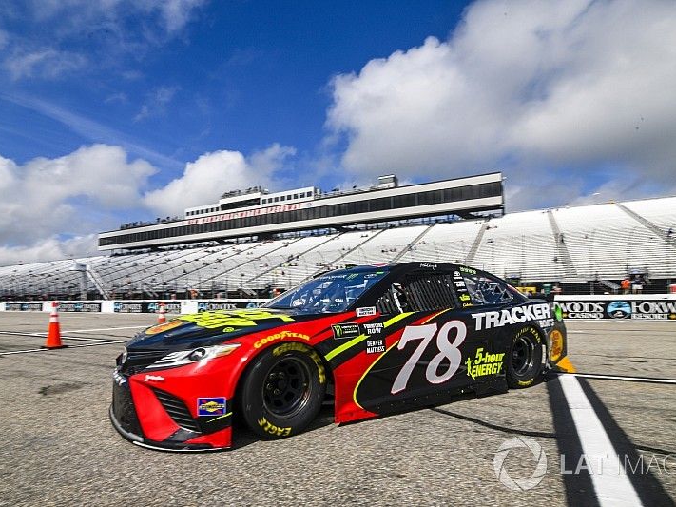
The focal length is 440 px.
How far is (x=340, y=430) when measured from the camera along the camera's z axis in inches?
128

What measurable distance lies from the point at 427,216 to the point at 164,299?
88.0ft

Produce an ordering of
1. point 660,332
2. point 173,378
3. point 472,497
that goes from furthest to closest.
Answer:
point 660,332 → point 173,378 → point 472,497

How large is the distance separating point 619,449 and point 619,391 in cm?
183

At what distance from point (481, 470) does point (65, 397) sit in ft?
13.8

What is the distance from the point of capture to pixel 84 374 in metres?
5.87

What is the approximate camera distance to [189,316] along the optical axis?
392 cm

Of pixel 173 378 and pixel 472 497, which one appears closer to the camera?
pixel 472 497

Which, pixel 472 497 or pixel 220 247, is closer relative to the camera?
pixel 472 497

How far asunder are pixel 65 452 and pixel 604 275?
2517 cm

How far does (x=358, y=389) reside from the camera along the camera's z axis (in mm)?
3416

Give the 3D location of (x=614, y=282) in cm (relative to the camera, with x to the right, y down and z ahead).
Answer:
(1206, 124, 1881)

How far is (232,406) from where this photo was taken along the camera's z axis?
115 inches

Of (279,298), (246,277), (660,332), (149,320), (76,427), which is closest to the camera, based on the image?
(76,427)

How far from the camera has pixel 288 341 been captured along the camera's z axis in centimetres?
316

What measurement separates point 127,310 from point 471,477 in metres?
29.2

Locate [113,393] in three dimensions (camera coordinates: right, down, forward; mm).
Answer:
(-1690, 1053, 3308)

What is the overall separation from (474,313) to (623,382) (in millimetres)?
1994

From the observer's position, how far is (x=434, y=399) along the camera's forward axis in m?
3.79

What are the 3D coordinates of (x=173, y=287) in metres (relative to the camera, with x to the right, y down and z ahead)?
(-13.86, 2.89, 36.95)

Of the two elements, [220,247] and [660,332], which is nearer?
[660,332]

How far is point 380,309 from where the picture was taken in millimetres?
3696

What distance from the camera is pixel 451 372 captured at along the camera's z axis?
393cm
